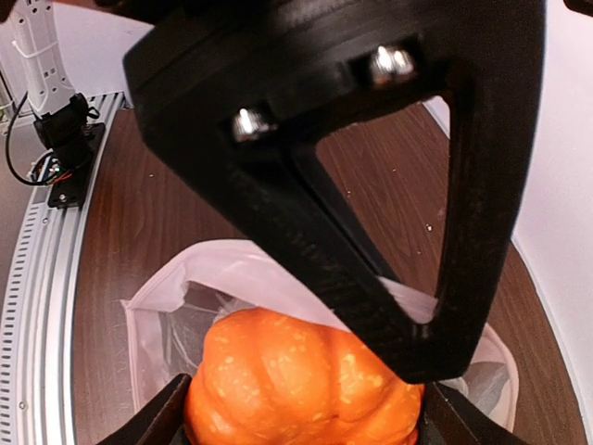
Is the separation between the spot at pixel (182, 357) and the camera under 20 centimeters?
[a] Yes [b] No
b
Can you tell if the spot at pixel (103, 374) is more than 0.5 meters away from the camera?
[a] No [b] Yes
a
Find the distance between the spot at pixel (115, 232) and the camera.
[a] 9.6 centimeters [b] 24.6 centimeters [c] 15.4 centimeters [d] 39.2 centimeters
d
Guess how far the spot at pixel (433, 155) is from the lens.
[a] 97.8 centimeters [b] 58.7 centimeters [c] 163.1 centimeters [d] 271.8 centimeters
b
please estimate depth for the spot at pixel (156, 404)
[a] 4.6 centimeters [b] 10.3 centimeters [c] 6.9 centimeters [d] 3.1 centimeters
c
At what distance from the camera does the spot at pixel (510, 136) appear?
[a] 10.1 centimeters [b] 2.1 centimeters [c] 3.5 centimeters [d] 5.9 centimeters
c
